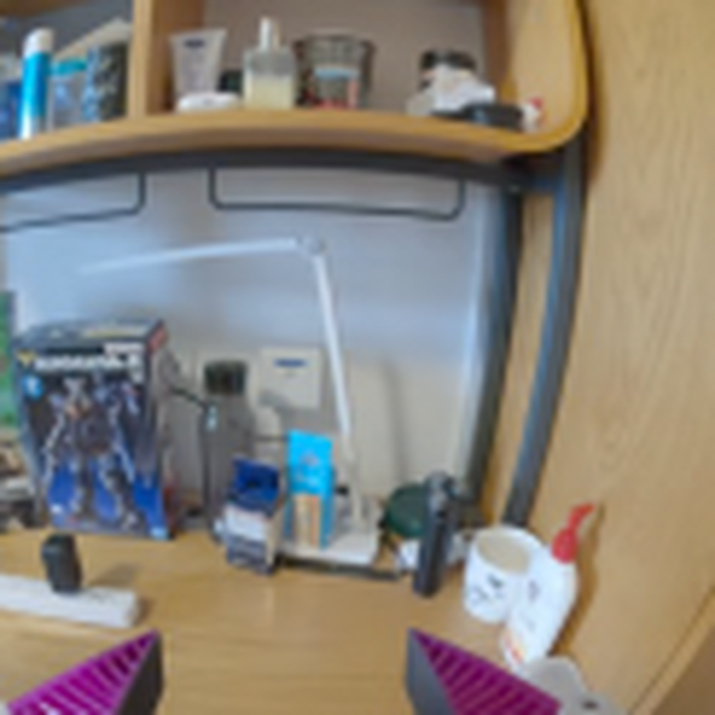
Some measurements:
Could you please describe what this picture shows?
A wooden desk with a shelf above it holds a boxed model kit, a white lamp, bottles and other small items, with two purple and black gripper fingers at the bottom edge.
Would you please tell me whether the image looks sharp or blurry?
Blurry, with low detail
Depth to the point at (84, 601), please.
Roughly 47.5 centimeters.
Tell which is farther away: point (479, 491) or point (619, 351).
Point (479, 491).
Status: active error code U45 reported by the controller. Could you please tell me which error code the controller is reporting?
The controller is reporting error code U45.
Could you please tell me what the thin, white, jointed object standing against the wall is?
A desk lamp
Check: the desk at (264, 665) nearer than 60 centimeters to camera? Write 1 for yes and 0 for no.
1
